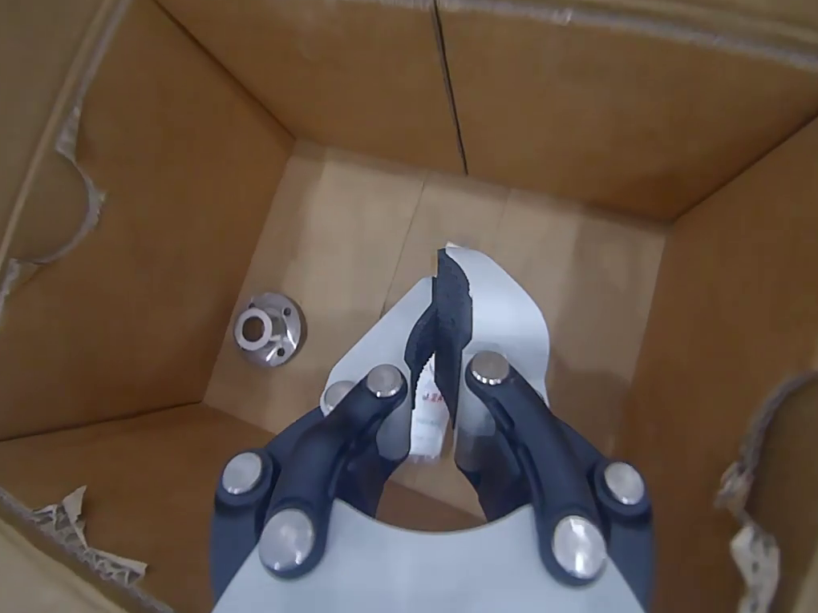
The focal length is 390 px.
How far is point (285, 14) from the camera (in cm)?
16.1
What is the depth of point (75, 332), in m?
0.187
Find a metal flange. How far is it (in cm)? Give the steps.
Pixel: (267, 329)
Edges: (248, 354), (295, 303)
Apparent span = sqrt((295 - 248)^2 + (354 - 303)^2) = 69 px
Real span ≈ 4.7 cm
Distance from the camera = focal length * real span / apparent span = 390 * 4.7 / 69 = 26.6 cm
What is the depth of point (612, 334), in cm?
25.6
